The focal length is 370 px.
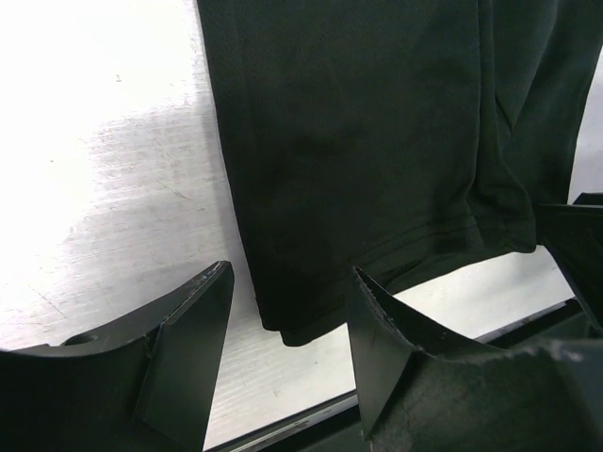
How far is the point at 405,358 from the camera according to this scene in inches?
2.45

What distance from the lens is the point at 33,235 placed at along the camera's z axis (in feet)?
0.42

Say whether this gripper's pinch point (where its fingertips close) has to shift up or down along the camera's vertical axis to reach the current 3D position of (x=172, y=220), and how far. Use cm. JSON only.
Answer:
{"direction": "up", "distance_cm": 2.1}

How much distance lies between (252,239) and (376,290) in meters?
0.07

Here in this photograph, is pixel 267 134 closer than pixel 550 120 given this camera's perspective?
Yes

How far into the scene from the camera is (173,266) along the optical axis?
150 mm

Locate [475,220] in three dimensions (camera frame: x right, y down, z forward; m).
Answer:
(0.095, -0.005, 0.199)

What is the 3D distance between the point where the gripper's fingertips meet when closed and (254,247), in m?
0.02

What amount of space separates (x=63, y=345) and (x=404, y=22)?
167mm

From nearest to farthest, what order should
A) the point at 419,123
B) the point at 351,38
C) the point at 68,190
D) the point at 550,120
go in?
the point at 68,190 < the point at 351,38 < the point at 419,123 < the point at 550,120

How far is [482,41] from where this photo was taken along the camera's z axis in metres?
0.17

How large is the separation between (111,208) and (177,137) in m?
0.04

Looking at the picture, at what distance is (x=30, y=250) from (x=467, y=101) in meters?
0.20

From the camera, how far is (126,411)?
6.4 centimetres

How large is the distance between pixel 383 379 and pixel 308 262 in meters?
0.10

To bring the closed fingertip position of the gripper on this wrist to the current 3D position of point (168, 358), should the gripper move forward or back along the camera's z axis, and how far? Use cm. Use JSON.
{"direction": "back", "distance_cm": 6.8}

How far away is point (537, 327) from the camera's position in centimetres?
26.7

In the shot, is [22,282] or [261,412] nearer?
[22,282]

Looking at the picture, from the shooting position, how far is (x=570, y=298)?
0.27 metres

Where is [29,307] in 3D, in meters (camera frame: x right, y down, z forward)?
(-0.098, 0.028, 0.133)

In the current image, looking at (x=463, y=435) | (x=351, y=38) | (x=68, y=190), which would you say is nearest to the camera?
(x=463, y=435)

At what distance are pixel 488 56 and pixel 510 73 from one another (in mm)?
17

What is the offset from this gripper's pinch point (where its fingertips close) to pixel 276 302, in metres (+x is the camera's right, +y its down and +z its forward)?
(-0.006, 0.016, 0.021)

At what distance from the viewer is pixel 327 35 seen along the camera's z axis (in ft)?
0.48

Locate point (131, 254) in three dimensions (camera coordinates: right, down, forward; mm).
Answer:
(-65, 9, 142)

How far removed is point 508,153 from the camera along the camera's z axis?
20.3 cm
